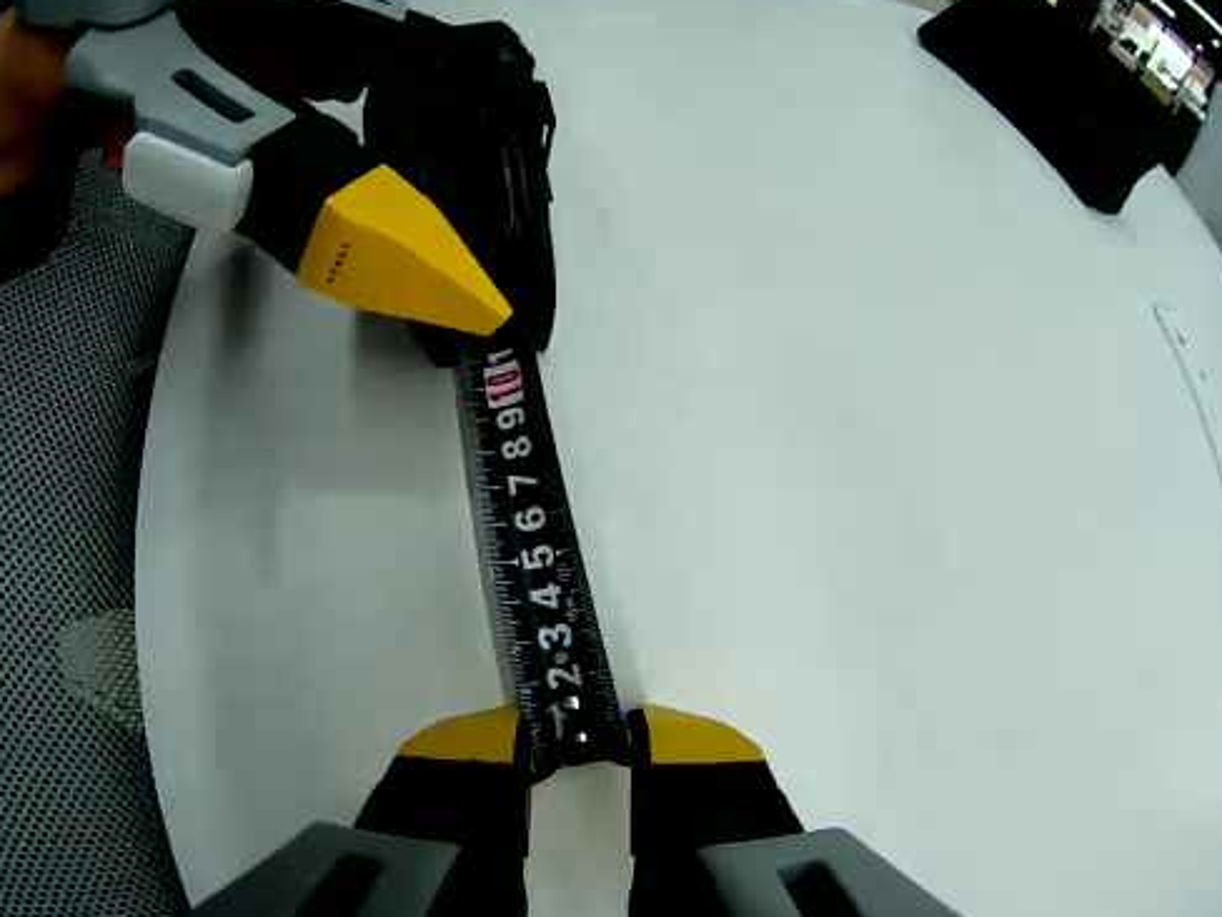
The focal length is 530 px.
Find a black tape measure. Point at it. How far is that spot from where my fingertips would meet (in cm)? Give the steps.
Where the fingertips would meet: pixel (596, 685), depth: about 12.5 cm
Black tape measure: pixel (544, 622), depth: about 11.3 cm
Ahead = object depth - fingertip depth = 11.3 - 12.5 = -1.2 cm
Right of the fingertips: about -1.2 cm
Down from the fingertips: about -2.2 cm
Distance = sqrt(ahead^2 + right^2 + down^2) = sqrt((-1.2)^2 + (-1.2)^2 + (-2.2)^2) = 2.8 cm
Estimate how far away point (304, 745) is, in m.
0.12
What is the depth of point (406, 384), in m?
0.16
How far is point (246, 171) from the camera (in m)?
0.09
